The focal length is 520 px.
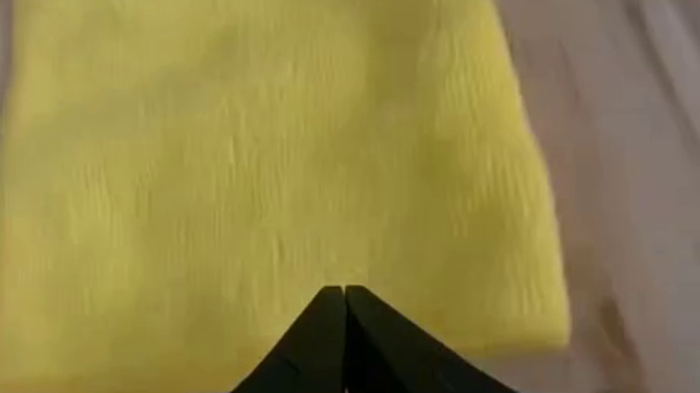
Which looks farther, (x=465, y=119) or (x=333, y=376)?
(x=465, y=119)

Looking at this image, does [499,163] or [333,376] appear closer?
[333,376]

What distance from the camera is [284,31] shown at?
0.164 m

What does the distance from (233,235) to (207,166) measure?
2.3 centimetres

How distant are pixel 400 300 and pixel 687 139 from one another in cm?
8.6

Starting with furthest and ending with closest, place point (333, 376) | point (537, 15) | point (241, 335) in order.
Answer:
point (537, 15) → point (241, 335) → point (333, 376)

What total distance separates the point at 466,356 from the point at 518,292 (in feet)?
0.067

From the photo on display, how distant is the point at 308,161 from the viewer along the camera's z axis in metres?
0.149

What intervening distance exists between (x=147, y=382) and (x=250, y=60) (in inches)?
3.91

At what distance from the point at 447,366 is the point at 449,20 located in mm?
113

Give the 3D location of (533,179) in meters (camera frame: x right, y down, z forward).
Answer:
(0.046, -0.004, 0.139)

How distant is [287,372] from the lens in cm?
6.7

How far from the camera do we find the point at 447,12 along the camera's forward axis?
0.157 metres

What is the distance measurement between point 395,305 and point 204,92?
0.283 feet

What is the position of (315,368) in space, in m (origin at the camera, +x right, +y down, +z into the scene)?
(-0.005, 0.023, 0.068)

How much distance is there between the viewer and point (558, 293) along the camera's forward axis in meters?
0.133

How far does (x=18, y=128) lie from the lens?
0.541 feet

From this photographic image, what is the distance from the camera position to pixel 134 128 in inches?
6.23

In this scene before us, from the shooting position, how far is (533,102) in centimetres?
15.3

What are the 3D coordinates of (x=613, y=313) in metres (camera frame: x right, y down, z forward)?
(0.064, 0.029, 0.134)

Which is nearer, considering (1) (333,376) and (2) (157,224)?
(1) (333,376)

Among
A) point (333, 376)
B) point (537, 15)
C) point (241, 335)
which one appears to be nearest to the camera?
point (333, 376)

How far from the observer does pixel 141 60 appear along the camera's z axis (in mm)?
167
